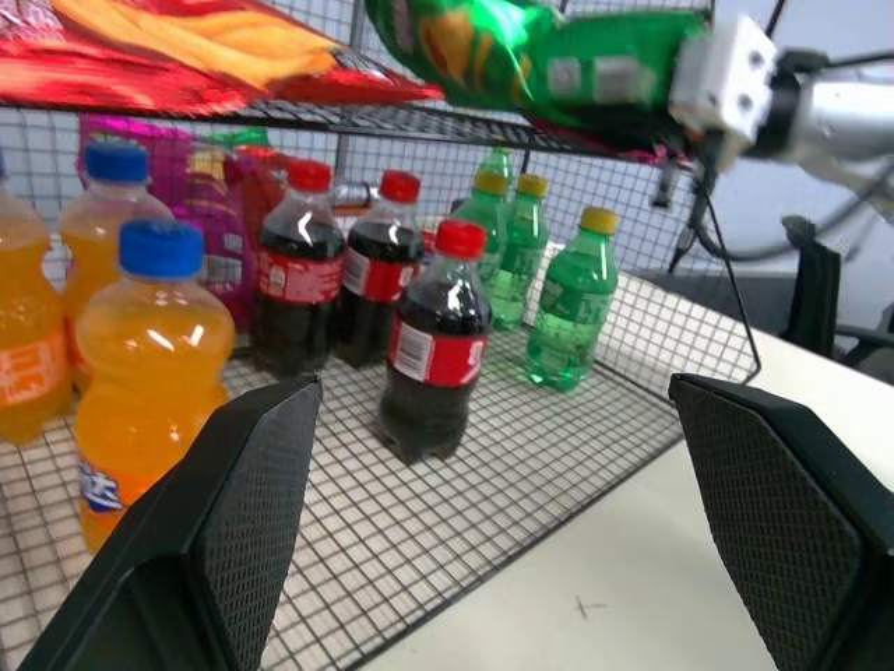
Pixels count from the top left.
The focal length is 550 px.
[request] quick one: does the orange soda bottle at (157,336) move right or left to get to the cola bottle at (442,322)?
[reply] right
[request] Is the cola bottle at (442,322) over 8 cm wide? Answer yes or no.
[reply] no
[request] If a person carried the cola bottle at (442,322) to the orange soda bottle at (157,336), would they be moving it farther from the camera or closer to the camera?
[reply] closer
